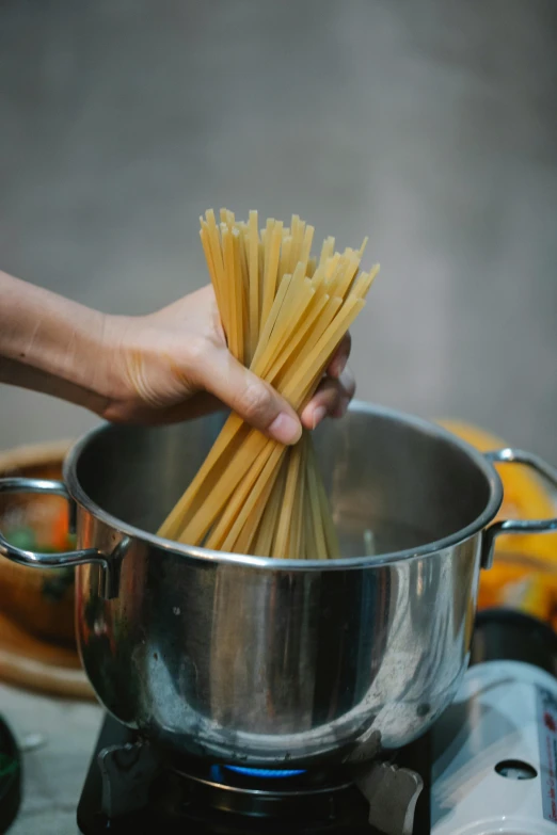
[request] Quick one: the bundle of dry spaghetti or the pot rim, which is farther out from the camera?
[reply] bundle of dry spaghetti
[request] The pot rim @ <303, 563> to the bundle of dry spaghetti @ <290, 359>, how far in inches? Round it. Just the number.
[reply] 6
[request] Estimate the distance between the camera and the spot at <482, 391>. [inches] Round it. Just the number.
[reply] 41
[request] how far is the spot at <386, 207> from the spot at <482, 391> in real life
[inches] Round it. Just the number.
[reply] 7
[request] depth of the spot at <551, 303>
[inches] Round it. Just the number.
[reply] 40
